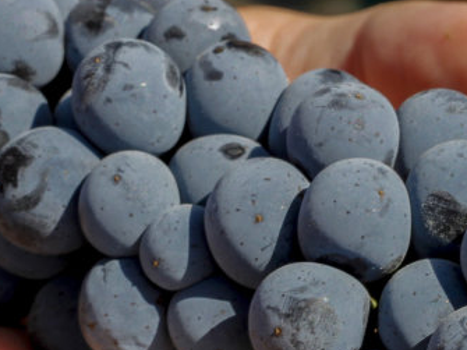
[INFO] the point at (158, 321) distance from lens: 20.7 centimetres.
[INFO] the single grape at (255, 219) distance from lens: 19.9 centimetres.
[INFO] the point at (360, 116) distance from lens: 20.6 centimetres.
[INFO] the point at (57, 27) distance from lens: 22.3 centimetres.
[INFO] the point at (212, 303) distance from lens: 20.4 centimetres.
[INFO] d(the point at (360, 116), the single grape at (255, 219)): 1.9 centimetres.
